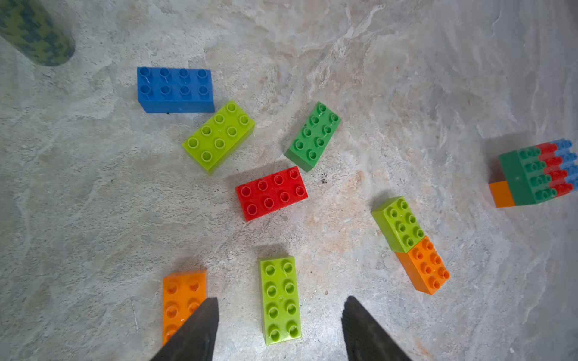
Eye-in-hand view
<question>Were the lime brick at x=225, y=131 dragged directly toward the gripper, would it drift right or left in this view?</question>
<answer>Right.</answer>
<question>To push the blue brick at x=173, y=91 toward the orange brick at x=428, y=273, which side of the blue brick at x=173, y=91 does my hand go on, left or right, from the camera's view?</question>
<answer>Left.</answer>
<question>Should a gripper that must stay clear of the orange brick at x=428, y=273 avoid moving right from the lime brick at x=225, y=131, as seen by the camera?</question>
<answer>Yes.</answer>
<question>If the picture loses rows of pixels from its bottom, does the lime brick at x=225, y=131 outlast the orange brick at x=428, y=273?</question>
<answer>Yes.</answer>
